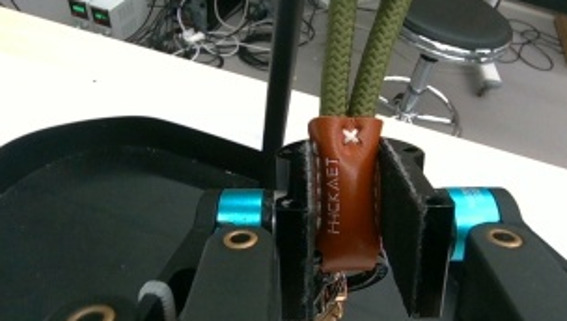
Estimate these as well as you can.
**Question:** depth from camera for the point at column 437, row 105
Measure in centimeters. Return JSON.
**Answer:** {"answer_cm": 155.5}

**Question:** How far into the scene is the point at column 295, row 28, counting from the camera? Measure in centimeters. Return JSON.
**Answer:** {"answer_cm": 16.5}

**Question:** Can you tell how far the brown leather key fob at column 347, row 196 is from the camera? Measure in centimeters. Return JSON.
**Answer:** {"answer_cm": 8.5}

